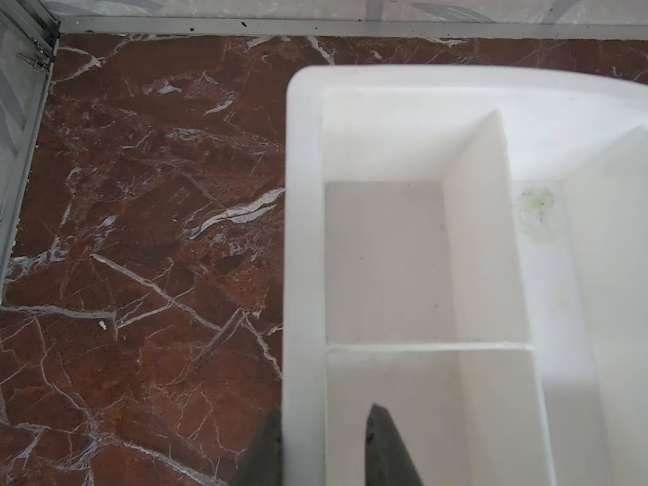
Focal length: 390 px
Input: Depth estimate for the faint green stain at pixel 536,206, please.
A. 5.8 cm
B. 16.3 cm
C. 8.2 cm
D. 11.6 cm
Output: B
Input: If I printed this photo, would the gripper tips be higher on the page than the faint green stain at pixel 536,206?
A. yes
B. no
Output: B
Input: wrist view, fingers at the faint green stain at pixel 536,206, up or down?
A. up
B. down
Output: A
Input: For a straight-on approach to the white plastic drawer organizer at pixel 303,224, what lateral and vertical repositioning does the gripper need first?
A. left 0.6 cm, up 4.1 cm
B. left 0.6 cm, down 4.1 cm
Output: A
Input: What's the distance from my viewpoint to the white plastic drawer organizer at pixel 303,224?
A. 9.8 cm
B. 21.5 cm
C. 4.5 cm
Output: A
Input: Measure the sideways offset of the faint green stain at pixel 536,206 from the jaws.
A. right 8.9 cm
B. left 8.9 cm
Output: A
